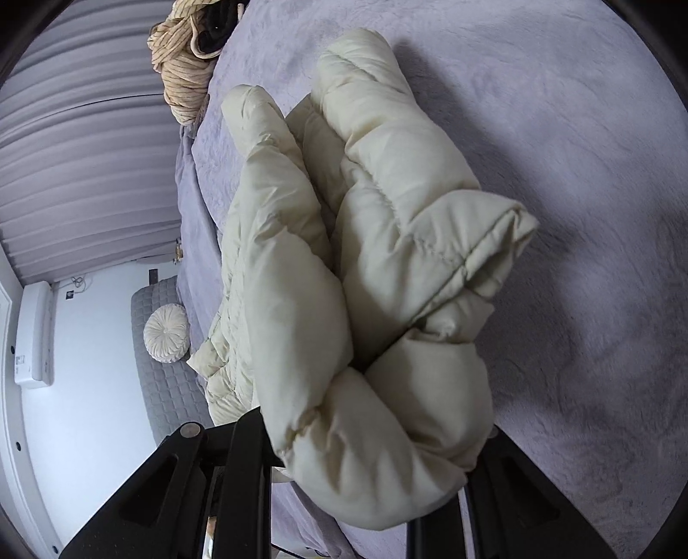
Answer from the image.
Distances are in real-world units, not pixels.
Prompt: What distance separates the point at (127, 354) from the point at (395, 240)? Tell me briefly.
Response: ~80.0 inches

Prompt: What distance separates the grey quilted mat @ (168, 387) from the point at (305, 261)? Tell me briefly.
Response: ~64.2 inches

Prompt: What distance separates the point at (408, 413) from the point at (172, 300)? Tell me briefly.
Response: ~72.8 inches

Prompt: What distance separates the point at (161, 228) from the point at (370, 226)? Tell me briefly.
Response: ~89.4 inches

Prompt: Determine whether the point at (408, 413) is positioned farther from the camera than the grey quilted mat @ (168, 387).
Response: no

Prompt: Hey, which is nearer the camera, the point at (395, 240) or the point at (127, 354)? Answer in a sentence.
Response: The point at (395, 240) is the nearer one.

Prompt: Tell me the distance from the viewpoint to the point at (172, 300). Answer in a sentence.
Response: The point at (172, 300) sits about 59.7 inches away.

